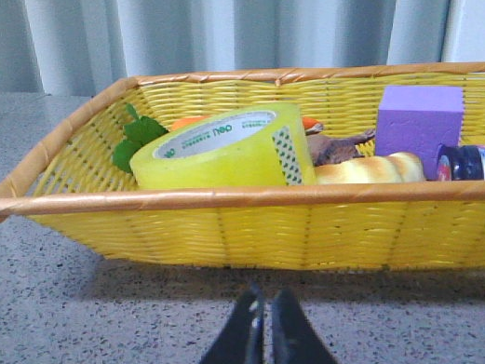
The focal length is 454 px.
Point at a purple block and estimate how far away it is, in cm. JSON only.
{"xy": [418, 119], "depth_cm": 35.0}
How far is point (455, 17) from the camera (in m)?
0.589
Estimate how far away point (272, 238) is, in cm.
24.5
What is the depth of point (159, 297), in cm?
25.5
